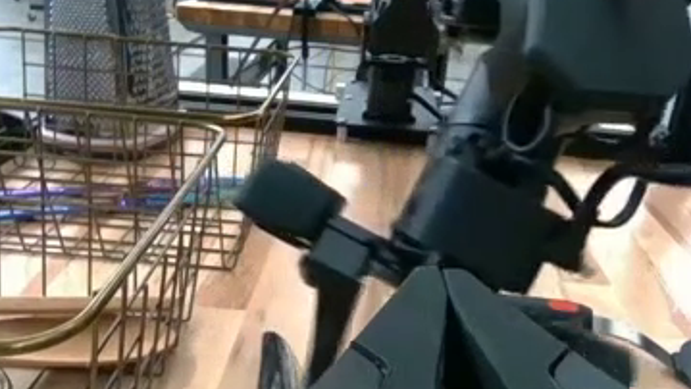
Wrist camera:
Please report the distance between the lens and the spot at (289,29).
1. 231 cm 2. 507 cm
1.
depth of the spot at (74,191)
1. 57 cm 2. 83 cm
1.
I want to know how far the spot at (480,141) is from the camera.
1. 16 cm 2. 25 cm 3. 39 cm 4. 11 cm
2.
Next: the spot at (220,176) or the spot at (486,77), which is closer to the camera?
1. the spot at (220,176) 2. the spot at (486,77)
2.
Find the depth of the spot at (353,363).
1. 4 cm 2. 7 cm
2.
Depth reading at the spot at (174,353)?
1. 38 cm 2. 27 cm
1.
